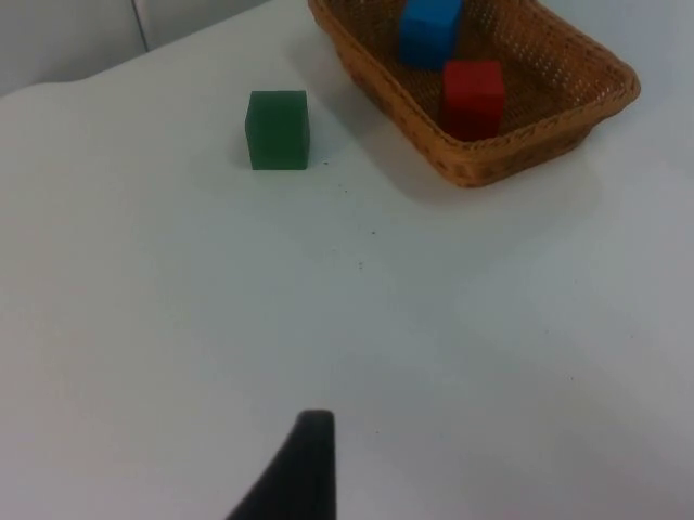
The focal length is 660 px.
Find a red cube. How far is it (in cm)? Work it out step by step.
Location: (474, 96)
Edges: (441, 99), (503, 101)
Size in pixels = √((503 − 441)² + (101 − 99)²) = 62 px
Physical size ≈ 5.1 cm
Distance from the camera = focal length × physical size ÷ size in pixels = 660 × 5.1 ÷ 62 = 54.3 cm
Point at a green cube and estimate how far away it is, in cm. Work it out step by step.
Location: (279, 129)
Edges: (277, 91), (277, 169)
Size in pixels = 169 − 91 = 78 px
Physical size ≈ 6.7 cm
Distance from the camera = focal length × physical size ÷ size in pixels = 660 × 6.7 ÷ 78 = 56.7 cm
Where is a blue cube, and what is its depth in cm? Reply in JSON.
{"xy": [428, 30], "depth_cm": 63.4}
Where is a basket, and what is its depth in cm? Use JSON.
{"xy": [521, 140], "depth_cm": 51.5}
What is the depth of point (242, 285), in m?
0.510
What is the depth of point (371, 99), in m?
0.643
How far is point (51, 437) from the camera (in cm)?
43.2
